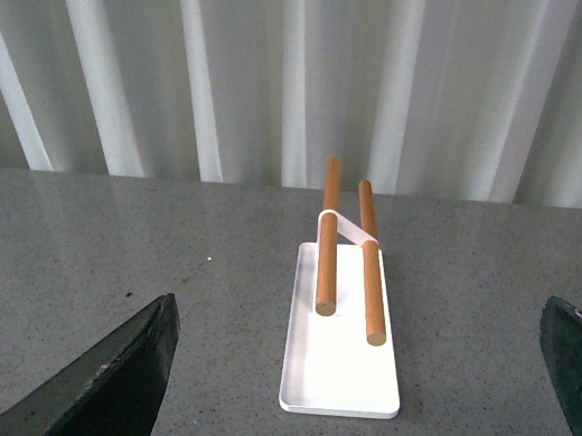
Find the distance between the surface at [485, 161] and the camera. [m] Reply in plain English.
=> Relative to the camera, the surface at [485, 161] sits at a depth of 0.693 m.
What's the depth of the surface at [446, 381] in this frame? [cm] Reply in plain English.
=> The surface at [446, 381] has a depth from the camera of 41.2 cm.
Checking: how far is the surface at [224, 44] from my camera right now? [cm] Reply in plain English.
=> The surface at [224, 44] has a depth from the camera of 62.6 cm.
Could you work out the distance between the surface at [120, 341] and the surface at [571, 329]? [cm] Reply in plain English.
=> The distance of the surface at [120, 341] from the surface at [571, 329] is about 8.7 cm.
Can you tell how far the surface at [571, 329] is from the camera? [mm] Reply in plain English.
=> The range from the camera to the surface at [571, 329] is 86 mm.
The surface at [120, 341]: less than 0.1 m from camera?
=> Yes.
